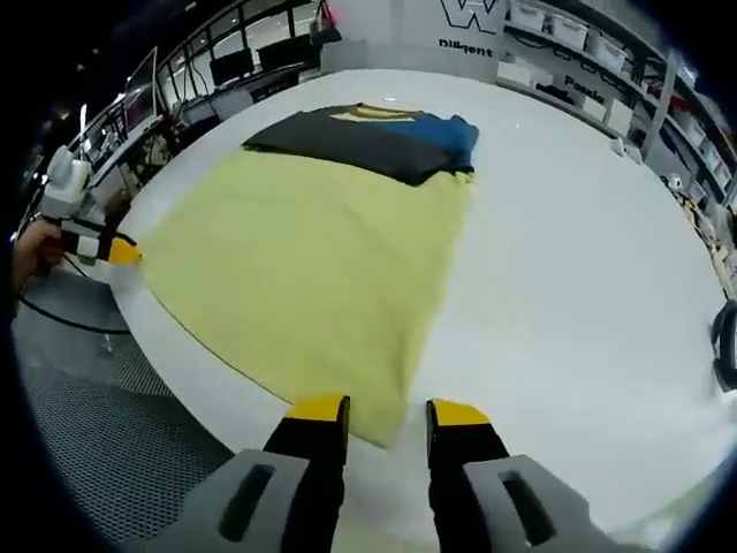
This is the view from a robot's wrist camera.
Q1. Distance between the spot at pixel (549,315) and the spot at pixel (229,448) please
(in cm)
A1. 22.8 cm

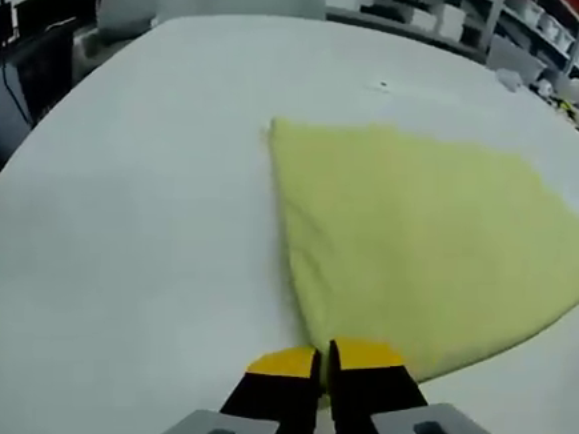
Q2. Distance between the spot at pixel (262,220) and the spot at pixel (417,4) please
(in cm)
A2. 295.7 cm

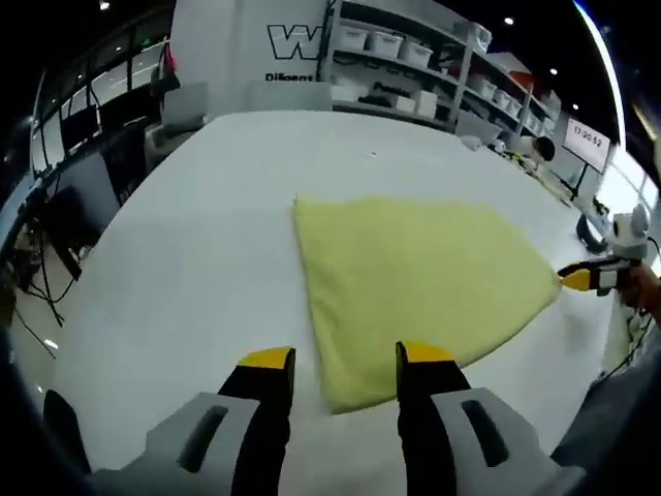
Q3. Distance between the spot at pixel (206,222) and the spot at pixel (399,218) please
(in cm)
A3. 23.4 cm

